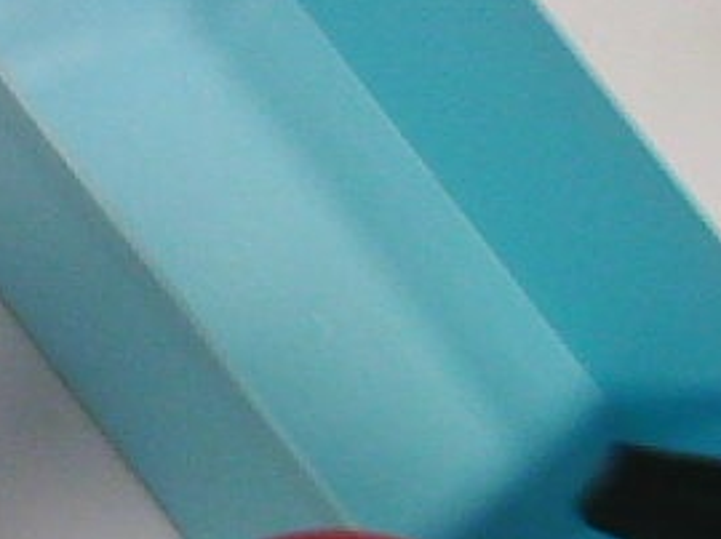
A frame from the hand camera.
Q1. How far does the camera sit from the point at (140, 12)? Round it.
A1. 22 inches.

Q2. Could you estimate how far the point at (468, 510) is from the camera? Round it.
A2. 21 inches.

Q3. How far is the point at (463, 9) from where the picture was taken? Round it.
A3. 23 inches.

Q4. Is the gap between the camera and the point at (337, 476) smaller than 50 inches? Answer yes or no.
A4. Yes.

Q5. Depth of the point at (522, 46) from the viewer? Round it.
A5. 22 inches.

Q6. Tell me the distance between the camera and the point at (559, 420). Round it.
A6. 23 inches.

